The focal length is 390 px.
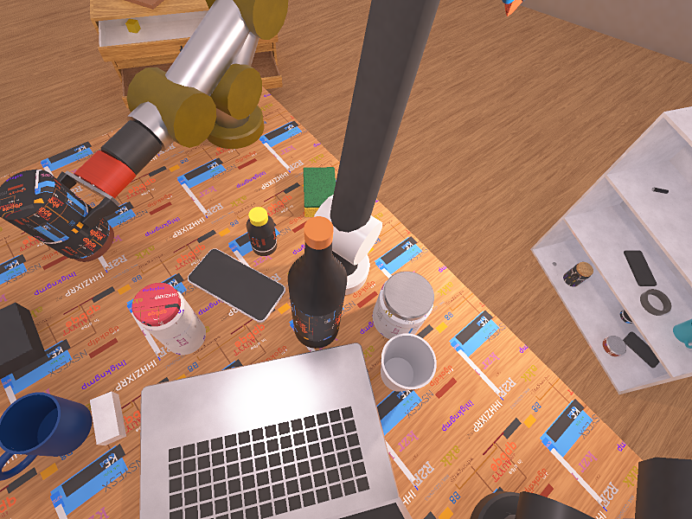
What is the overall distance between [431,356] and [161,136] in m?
0.568

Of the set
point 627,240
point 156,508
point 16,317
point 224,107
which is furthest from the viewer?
point 627,240

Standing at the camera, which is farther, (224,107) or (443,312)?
(224,107)

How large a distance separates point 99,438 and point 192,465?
0.432 ft

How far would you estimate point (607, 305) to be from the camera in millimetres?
1779

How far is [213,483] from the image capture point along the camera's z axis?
0.528m

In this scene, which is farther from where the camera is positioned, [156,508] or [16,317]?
[16,317]

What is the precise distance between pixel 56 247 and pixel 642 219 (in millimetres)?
1638

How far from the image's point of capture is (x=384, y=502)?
52.9cm

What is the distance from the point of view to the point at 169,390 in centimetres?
58.0

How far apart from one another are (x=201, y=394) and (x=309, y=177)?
16.94 inches

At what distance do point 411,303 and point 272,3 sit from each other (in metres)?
0.575

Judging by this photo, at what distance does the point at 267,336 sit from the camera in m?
0.642

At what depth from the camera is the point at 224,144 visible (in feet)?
2.676

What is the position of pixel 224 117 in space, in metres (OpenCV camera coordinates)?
(-0.246, -0.288, 0.787)

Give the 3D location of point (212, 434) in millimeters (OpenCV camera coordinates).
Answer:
(-191, 251, 556)

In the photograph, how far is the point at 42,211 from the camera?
53.9cm

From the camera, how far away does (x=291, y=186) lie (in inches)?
31.36

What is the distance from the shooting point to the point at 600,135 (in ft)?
7.704

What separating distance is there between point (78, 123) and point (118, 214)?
180.5 centimetres

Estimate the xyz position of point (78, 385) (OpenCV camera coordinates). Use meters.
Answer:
(-0.403, 0.190, 0.585)

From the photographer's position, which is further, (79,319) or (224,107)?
(224,107)

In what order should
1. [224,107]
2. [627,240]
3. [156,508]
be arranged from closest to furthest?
[156,508] < [224,107] < [627,240]
